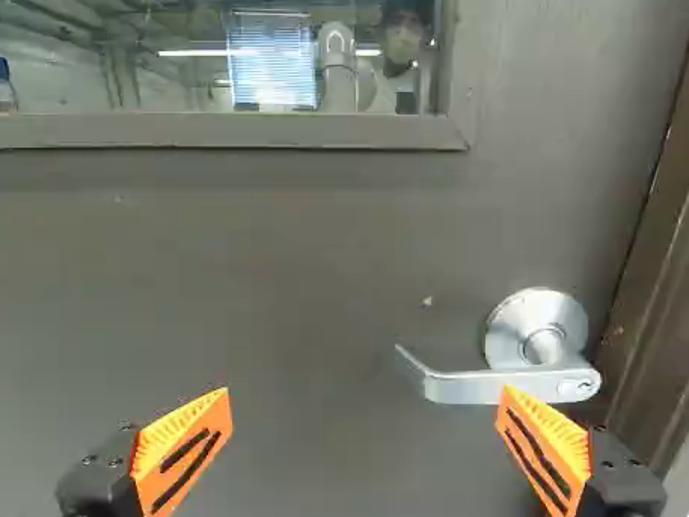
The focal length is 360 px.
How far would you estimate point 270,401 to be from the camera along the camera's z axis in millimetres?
304

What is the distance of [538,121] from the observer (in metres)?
0.244

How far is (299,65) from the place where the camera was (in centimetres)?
24.6

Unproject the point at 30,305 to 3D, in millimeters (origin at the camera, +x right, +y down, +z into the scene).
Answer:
(-242, 37, 282)

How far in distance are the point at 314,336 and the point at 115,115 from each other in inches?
7.70

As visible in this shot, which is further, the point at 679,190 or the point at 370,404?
the point at 370,404

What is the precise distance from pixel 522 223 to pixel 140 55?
0.898 feet

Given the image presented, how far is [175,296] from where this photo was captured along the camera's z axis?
280mm

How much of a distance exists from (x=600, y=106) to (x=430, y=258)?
144 millimetres

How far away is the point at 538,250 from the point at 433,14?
169 mm

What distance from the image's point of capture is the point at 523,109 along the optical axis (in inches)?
9.54

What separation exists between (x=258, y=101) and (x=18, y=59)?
149 mm

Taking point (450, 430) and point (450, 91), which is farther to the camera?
point (450, 430)

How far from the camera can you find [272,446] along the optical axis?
318mm

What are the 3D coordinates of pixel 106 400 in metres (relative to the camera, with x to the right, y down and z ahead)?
(-0.208, 0.124, 0.305)

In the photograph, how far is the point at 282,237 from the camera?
26.7cm

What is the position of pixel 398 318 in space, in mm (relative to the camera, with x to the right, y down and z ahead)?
(43, 49, 283)

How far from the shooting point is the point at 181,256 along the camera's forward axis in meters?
0.272

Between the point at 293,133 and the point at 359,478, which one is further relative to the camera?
the point at 359,478

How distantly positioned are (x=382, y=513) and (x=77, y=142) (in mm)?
410

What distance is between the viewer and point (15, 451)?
32.1 cm
